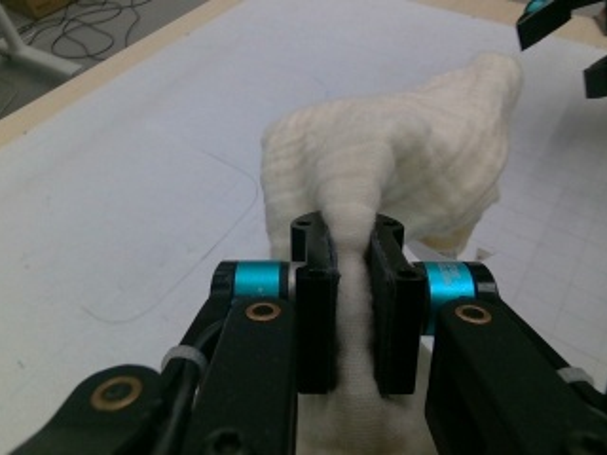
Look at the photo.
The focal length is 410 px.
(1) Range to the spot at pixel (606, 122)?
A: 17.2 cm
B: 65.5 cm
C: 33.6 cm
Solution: C: 33.6 cm
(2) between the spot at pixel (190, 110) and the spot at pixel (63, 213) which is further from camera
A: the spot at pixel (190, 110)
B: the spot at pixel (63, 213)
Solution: A: the spot at pixel (190, 110)
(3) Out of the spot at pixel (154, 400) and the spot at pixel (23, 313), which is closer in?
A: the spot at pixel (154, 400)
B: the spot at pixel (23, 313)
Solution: A: the spot at pixel (154, 400)
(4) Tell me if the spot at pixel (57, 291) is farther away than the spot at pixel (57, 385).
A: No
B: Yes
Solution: B: Yes
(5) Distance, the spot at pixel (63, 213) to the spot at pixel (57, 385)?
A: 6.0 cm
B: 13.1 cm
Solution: B: 13.1 cm
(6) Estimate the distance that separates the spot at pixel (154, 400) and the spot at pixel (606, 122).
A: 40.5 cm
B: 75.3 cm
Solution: A: 40.5 cm
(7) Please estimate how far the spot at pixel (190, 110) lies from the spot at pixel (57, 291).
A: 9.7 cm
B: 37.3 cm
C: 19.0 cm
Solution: C: 19.0 cm
